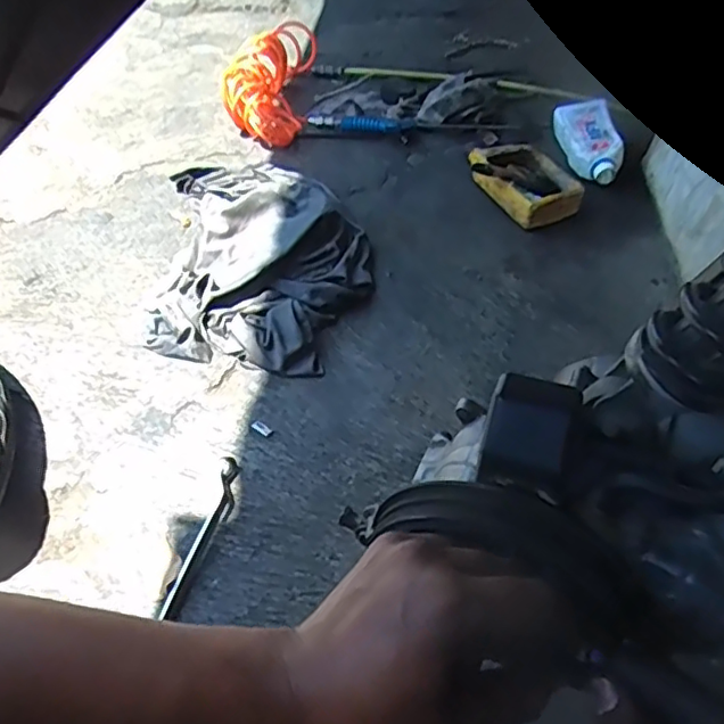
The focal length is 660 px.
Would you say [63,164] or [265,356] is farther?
[63,164]

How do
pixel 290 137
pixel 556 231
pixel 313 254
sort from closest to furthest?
pixel 313 254 < pixel 556 231 < pixel 290 137

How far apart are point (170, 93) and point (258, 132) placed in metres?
0.248

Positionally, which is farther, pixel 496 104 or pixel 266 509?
pixel 496 104

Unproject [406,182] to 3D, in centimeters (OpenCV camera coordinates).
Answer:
(8.0, -31.8, 117.5)

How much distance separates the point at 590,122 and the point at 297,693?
1.207 meters

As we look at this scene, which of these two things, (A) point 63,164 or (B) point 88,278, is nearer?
(B) point 88,278

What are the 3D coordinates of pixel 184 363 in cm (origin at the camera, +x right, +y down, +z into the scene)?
(-22.5, 0.2, 84.2)

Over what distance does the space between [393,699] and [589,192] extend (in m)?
1.088

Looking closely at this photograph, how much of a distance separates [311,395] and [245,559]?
225 mm

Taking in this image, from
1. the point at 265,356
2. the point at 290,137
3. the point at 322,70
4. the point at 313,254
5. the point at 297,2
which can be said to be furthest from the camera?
the point at 297,2

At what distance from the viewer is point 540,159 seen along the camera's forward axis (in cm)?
115.3

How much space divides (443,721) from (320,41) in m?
1.584

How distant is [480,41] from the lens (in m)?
1.636

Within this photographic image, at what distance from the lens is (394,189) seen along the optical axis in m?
1.160

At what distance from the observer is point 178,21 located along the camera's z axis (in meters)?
1.641

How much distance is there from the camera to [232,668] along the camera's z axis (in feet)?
0.863

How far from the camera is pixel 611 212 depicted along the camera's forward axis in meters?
1.144

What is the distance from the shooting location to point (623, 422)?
0.328 meters

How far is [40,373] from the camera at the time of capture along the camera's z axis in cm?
82.2

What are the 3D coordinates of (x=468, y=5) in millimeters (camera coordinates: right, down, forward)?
(288, -966, 1795)

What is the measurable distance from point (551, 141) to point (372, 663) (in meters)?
1.215

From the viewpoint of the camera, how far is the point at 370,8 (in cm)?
179.1
